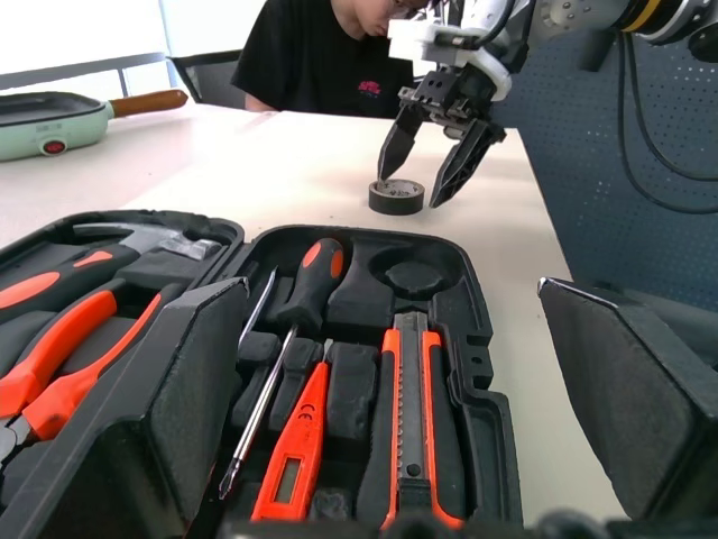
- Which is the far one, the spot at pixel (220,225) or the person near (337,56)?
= person near (337,56)
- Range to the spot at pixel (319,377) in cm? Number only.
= 19.2
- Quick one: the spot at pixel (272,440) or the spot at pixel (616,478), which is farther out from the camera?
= spot at pixel (272,440)
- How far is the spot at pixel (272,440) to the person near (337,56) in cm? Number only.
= 101.0
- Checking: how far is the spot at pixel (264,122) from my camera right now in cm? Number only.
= 69.1
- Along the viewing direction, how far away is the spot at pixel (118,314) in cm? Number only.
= 23.1
